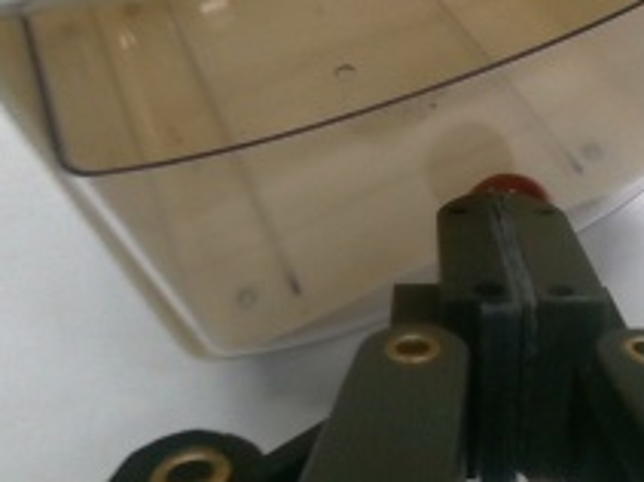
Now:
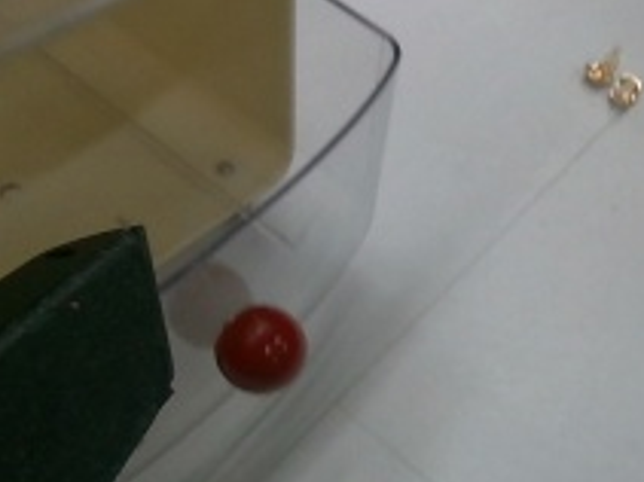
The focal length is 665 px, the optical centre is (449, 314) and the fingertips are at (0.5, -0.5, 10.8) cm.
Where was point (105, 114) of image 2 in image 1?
[472, 54]
